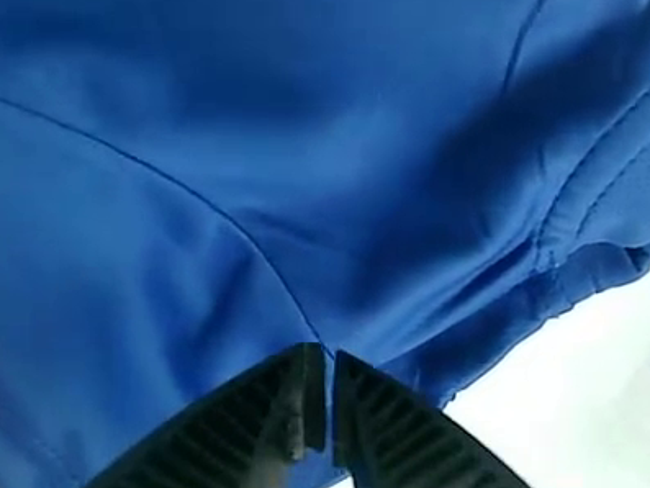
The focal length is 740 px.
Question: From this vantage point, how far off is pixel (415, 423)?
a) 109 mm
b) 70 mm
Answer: a)

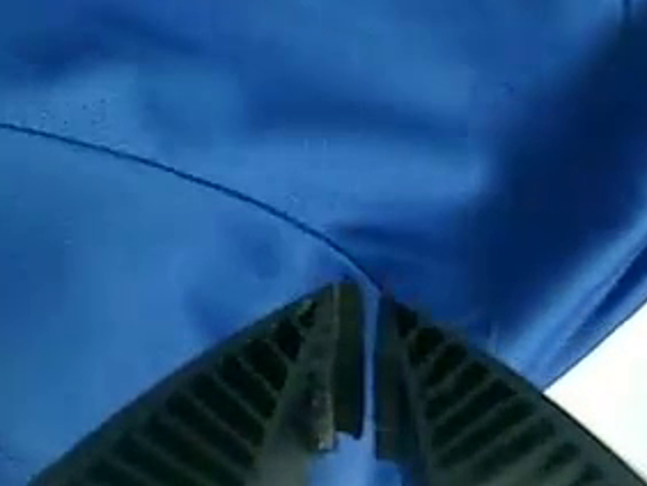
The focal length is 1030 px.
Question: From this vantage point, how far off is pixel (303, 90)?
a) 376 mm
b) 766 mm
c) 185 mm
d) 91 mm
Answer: c)

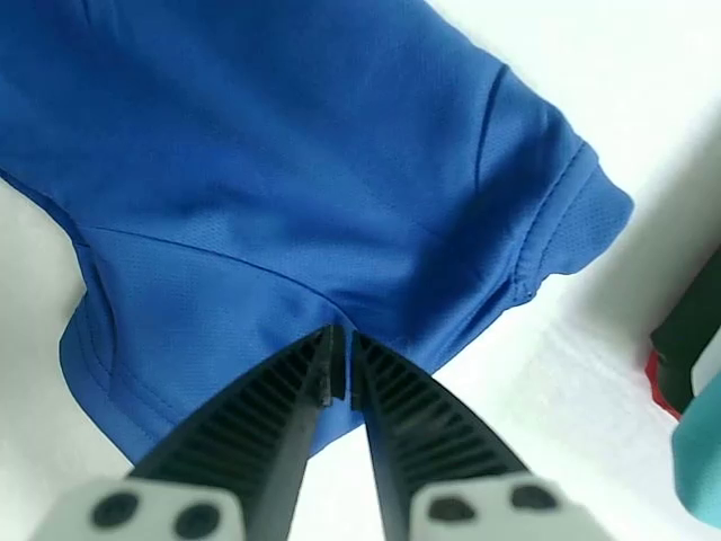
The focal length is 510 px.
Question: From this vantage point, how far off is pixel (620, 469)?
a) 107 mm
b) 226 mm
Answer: b)

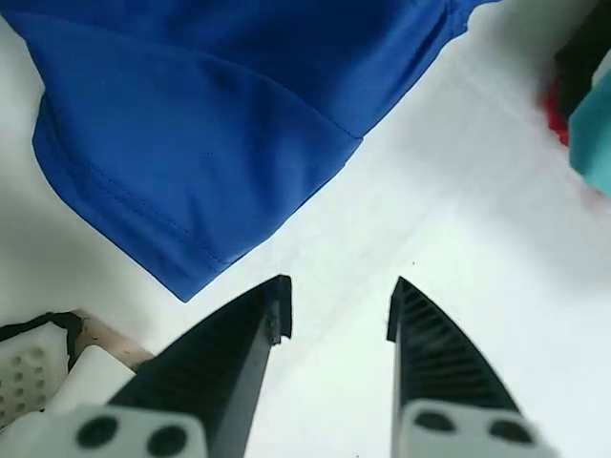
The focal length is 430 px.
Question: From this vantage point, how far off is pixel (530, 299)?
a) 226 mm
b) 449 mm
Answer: a)

